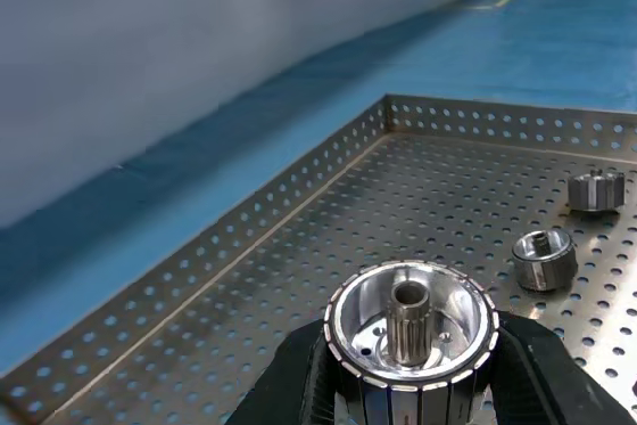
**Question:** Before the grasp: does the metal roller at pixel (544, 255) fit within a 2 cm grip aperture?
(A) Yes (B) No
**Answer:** B

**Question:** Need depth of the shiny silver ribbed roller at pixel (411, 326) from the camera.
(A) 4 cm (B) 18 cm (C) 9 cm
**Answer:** C

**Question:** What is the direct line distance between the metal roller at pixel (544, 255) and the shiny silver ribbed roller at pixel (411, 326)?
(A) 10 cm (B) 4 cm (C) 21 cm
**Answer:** C

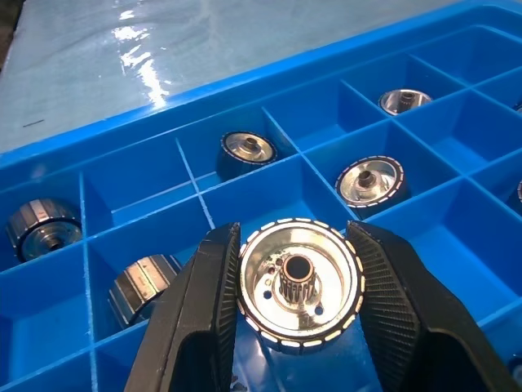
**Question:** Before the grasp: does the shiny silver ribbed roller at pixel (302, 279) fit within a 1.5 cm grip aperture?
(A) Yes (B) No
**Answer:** B

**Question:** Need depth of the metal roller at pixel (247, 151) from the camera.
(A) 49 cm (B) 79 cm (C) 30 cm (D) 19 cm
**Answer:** D

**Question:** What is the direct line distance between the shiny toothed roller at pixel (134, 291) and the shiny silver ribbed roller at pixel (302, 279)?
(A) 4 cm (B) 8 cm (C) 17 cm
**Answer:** B

